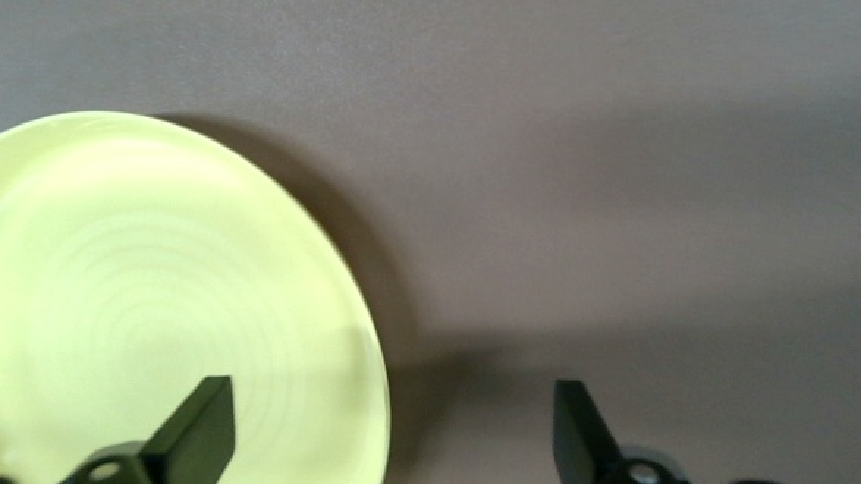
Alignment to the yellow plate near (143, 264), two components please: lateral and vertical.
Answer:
left 9.1 cm, up 3.0 cm
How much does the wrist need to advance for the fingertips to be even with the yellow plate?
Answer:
around 3.7 cm
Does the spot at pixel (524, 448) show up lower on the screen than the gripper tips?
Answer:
yes
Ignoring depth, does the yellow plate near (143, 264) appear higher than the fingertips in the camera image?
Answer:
yes
